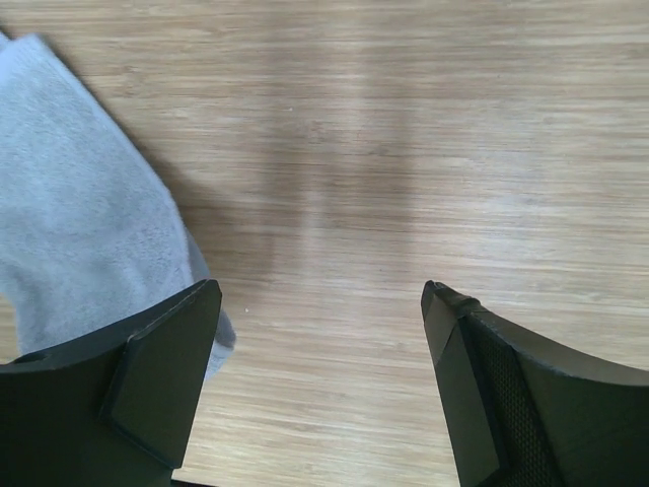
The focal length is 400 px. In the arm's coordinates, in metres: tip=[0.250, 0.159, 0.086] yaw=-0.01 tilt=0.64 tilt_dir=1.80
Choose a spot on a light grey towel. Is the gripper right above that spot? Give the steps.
Light grey towel: pixel (97, 246)
Spot straight below the gripper: (344, 241)
Error right in the image ≈ -0.142 m
Error up in the image ≈ -0.005 m
Image right, in the arm's axes = (cos(yaw), sin(yaw)) = (cos(-0.01), sin(-0.01)) = (1.000, -0.010)
Image up, in the arm's axes = (-sin(yaw), cos(yaw)) = (0.010, 1.000)
Move = error right × image right + error up × image up = -0.142 × (1.000, -0.010) + (-0.005) × (0.010, 1.000) = (-0.142, -0.004) m
New position = tip + move = (0.250, 0.159) + (-0.142, -0.004) = (0.108, 0.155) m
Length of the move = √((-0.142)² + (-0.004)²) = 0.142 m
Lined up (within 0.02 m)? 0.142 ≥ 0.02, so no
